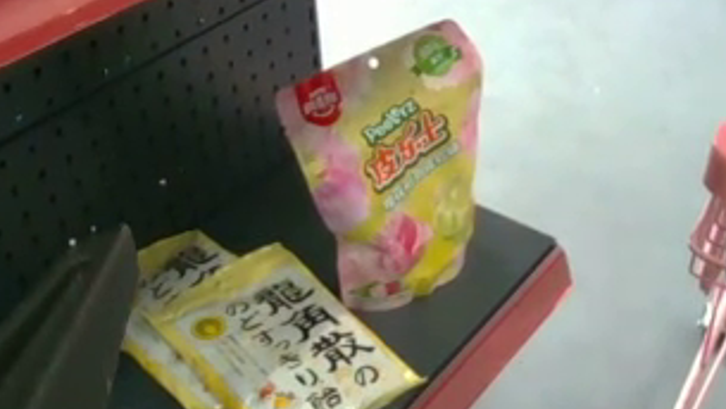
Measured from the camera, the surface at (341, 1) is 236.9 centimeters away.
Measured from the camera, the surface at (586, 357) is 123.0 centimeters away.
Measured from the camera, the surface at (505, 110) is 182.9 centimeters away.
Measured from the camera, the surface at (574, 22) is 217.8 centimeters away.
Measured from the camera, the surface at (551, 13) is 222.0 centimeters away.
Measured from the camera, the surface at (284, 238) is 72.3 centimeters away.
